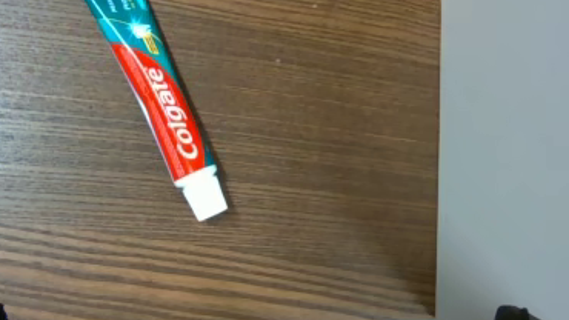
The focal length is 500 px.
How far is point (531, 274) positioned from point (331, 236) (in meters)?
0.10

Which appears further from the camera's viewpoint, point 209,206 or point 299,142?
point 299,142

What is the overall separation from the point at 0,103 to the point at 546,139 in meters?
0.24

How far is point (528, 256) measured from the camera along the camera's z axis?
21.1cm

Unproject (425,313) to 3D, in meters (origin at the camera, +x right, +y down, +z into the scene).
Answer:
(0.076, 0.084, 0.279)

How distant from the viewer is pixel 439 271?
278 mm

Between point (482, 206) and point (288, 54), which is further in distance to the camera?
point (288, 54)

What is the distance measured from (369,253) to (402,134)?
0.222ft

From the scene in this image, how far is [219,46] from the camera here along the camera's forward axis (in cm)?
26.0

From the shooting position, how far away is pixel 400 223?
0.28 m

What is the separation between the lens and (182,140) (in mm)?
231

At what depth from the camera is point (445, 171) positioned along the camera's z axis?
279mm

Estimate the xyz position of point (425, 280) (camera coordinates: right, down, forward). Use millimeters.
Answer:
(77, 66, 280)

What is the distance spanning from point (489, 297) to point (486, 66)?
4.30 inches

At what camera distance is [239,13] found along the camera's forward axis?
26.4 centimetres

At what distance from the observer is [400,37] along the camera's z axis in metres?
0.29

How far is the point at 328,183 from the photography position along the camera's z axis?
10.63 inches

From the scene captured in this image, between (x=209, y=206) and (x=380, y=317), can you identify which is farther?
(x=380, y=317)

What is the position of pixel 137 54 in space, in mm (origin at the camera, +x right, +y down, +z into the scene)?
(-70, -50, 232)

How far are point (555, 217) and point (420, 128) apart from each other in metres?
0.10

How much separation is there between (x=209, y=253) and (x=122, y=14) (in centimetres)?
12.5
